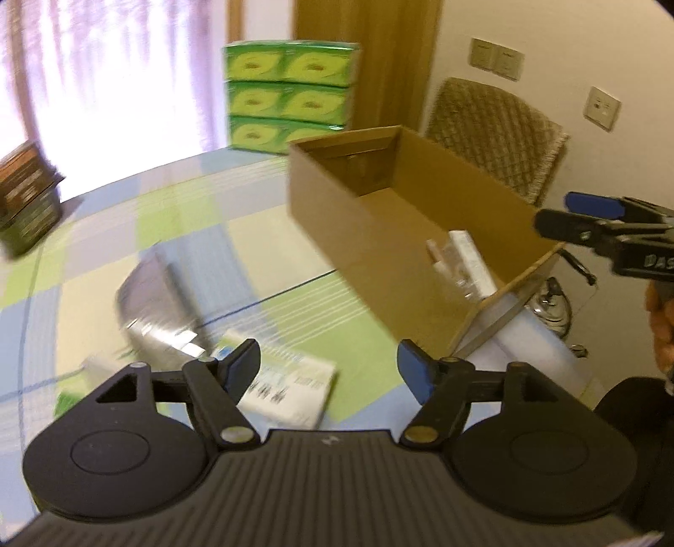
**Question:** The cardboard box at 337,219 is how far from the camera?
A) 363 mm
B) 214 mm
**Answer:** A) 363 mm

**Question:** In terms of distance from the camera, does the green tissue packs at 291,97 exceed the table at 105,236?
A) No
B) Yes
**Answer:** B) Yes

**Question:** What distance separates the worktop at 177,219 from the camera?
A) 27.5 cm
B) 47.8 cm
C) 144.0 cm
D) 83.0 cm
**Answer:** B) 47.8 cm

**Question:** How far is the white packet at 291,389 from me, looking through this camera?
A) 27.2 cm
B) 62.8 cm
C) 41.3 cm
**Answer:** A) 27.2 cm

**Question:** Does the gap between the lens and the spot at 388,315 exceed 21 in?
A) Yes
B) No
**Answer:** B) No

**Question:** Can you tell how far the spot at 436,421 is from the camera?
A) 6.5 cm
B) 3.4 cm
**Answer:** A) 6.5 cm

